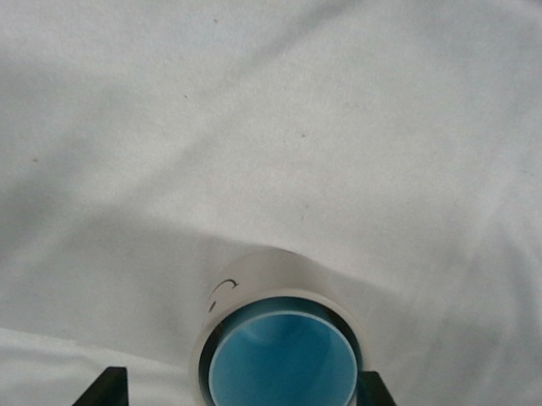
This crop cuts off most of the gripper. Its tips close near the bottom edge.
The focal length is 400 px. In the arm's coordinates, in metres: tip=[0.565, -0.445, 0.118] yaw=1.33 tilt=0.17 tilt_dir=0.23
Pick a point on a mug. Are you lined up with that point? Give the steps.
Mug: at (245, 281)
Going straight down, the gripper lands at: (240, 287)
Error right in the image ≈ 0.004 m
Error up in the image ≈ 0.023 m
Image right, in the arm's axes = (cos(yaw), sin(yaw)) = (cos(1.33), sin(1.33)) = (0.238, 0.971)
Image up, in the arm's axes = (-sin(yaw), cos(yaw)) = (-0.971, 0.238)
Move = error right × image right + error up × image up = 0.004 × (0.238, 0.971) + 0.023 × (-0.971, 0.238) = (-0.021, 0.009) m
New position = tip + move = (0.565, -0.445) + (-0.021, 0.009) = (0.544, -0.436) m
Distance to move = √((-0.021)² + 0.009²) = 0.023 m
Lined up (within 0.02 m)? 0.023 ≥ 0.02, so no
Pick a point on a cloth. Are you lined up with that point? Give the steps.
Cloth: at (265, 110)
Going straight down, the gripper lands at: (240, 287)
Error right in the image ≈ 0.022 m
Error up in the image ≈ 0.118 m
Image right, in the arm's axes = (cos(yaw), sin(yaw)) = (cos(1.33), sin(1.33)) = (0.238, 0.971)
Image up, in the arm's axes = (-sin(yaw), cos(yaw)) = (-0.971, 0.238)
Move = error right × image right + error up × image up = 0.022 × (0.238, 0.971) + 0.118 × (-0.971, 0.238) = (-0.109, 0.049) m
New position = tip + move = (0.565, -0.445) + (-0.109, 0.049) = (0.456, -0.396) m
Distance to move = √((-0.109)² + 0.049²) = 0.120 m
Lined up (within 0.02 m)? 0.120 ≥ 0.02, so no
